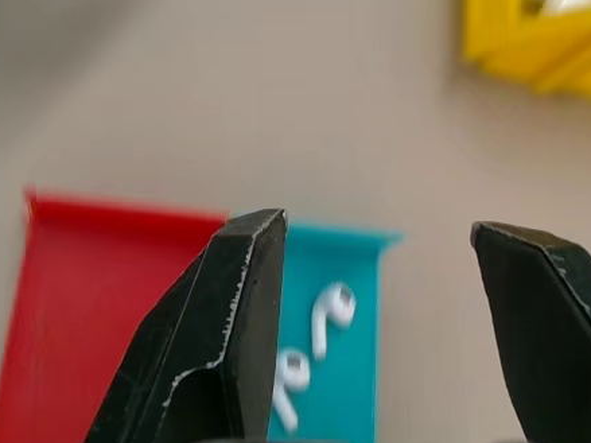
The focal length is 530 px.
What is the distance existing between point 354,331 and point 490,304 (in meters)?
0.142

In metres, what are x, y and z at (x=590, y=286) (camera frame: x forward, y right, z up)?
(0.067, 0.039, -0.009)

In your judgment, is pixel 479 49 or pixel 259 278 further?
pixel 479 49

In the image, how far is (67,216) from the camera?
21.7 centimetres

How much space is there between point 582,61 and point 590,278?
227 millimetres

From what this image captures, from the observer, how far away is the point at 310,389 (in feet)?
0.741

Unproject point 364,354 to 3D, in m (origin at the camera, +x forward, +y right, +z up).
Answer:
(0.232, 0.030, -0.058)

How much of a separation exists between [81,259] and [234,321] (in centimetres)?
17.1

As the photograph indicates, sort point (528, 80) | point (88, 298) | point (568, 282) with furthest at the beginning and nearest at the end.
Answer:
point (528, 80) → point (88, 298) → point (568, 282)

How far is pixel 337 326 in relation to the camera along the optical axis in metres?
0.232

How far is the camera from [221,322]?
0.065 meters

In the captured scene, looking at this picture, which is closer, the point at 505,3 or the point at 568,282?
the point at 568,282

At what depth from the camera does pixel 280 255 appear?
0.099m

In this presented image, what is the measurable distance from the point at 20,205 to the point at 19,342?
5.3 cm

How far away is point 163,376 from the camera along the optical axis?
6.1 cm

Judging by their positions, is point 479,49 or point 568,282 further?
point 479,49

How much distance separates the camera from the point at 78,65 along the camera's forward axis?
0.773 feet

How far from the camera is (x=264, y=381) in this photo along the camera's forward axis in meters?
0.077

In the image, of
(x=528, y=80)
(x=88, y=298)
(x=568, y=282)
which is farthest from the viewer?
(x=528, y=80)

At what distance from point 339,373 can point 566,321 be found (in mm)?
172

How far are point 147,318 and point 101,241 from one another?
0.163 m

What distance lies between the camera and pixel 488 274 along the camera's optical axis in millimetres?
96

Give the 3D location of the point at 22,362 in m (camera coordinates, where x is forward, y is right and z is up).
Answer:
(0.206, -0.100, -0.052)
